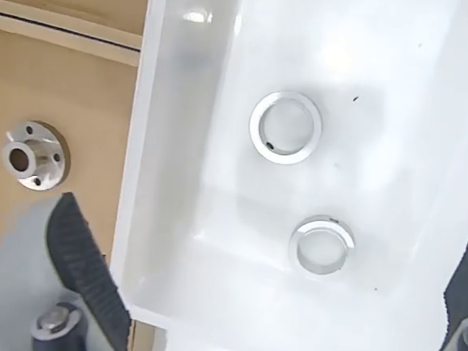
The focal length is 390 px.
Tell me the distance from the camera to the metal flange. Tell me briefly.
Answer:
The depth is 11.6 inches.
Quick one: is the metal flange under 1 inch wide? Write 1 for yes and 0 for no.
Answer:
0
